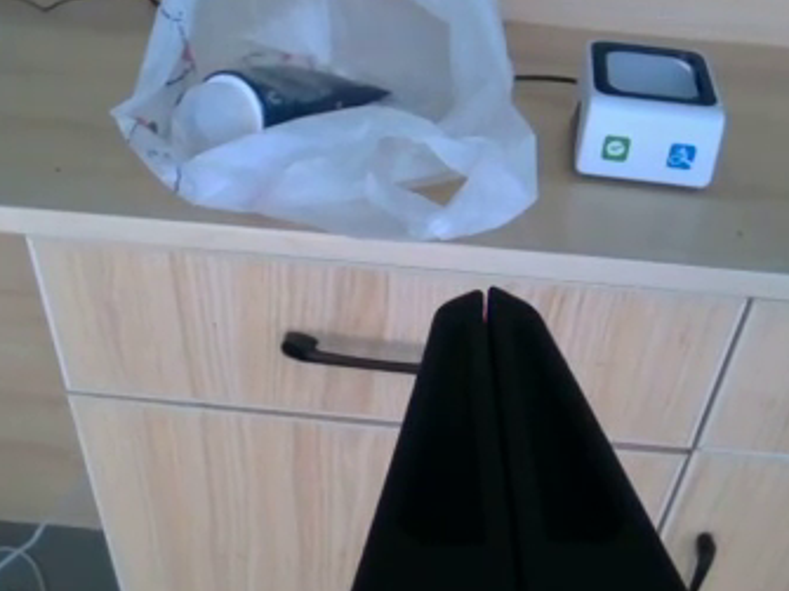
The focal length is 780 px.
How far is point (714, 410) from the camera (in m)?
0.538
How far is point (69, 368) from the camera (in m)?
0.537
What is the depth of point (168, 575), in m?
0.678
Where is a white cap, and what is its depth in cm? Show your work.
Location: (220, 111)
Opposite edges: (174, 126), (256, 96)
Apparent size = √((256 - 174)² + (126 - 96)²) = 87 px
Physical size ≈ 5.6 cm
Distance from the camera = focal length × physical size / apparent size = 780 × 5.6 / 87 = 50.2 cm
